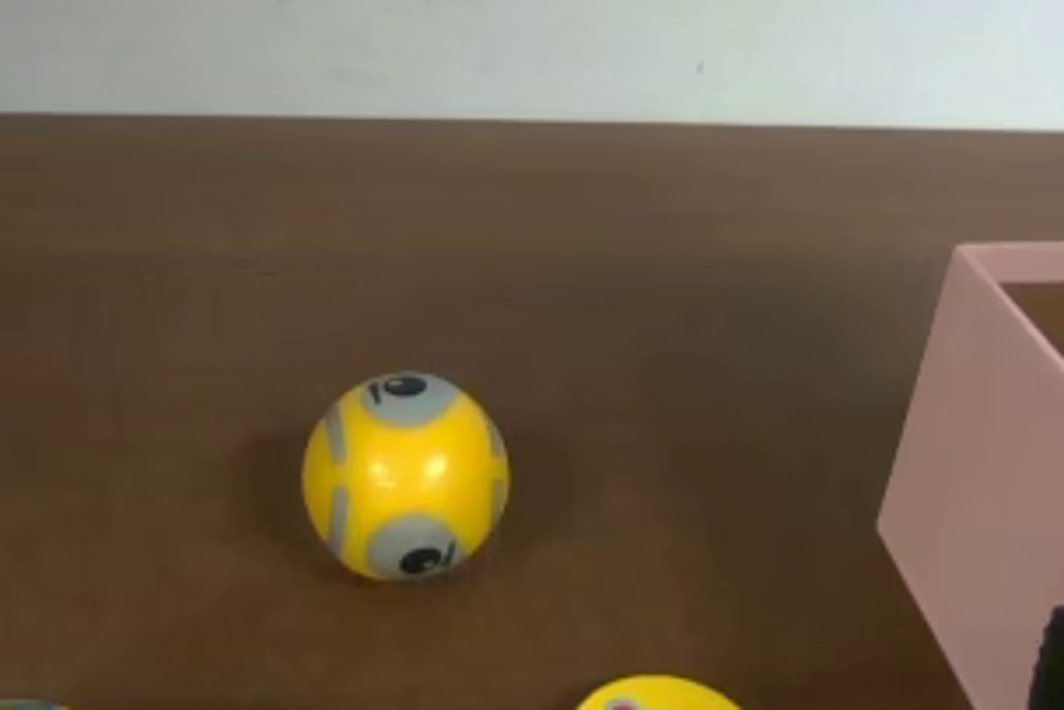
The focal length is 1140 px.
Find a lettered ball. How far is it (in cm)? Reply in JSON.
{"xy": [404, 473], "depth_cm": 30.5}
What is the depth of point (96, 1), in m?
0.583
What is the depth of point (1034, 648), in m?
0.275
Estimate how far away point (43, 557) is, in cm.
33.3
